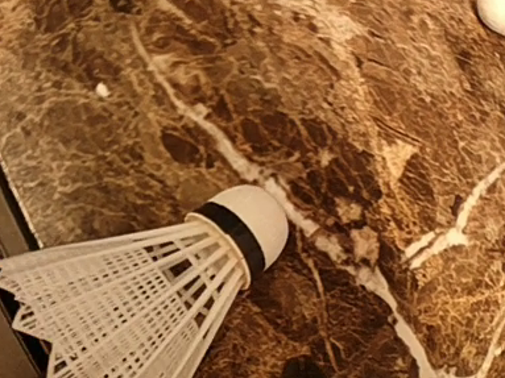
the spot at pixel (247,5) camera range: 15.2 cm
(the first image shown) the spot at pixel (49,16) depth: 13.4 cm
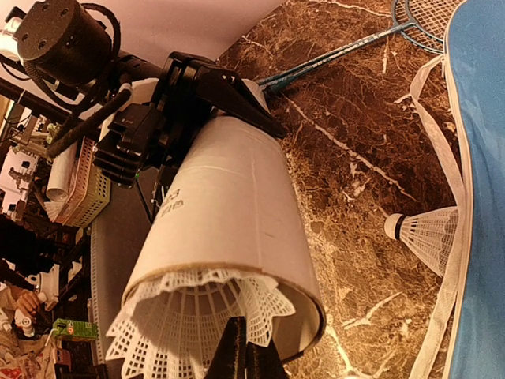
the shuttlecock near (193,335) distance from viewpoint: 9.5 cm
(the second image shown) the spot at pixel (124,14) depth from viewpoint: 48.0 cm
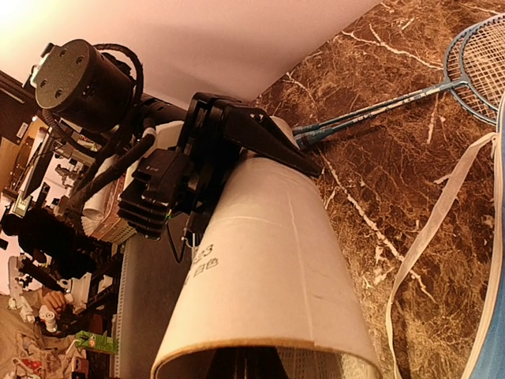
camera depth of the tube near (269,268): 7.3 cm
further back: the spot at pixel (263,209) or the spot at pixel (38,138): the spot at pixel (38,138)
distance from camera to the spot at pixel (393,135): 31.9 cm
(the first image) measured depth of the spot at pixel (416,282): 16.1 cm
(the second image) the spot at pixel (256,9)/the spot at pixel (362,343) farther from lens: the spot at pixel (256,9)
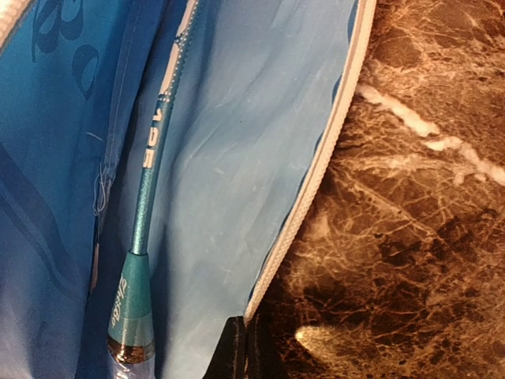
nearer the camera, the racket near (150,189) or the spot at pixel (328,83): the spot at pixel (328,83)
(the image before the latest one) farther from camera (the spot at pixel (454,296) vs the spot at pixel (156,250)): the spot at pixel (156,250)
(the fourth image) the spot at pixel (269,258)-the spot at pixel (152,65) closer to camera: the spot at pixel (269,258)
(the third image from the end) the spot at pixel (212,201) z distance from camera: 9.2 cm
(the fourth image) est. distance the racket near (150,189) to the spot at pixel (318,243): 7.4 cm
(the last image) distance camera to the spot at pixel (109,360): 10.4 cm
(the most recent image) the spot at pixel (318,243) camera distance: 8.7 cm
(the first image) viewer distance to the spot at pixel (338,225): 15.4 cm
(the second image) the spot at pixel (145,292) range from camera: 6.9 cm
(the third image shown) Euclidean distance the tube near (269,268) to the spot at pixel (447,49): 41.9 cm
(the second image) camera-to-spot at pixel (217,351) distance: 6.9 cm
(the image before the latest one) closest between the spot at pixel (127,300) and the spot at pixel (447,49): the spot at pixel (447,49)
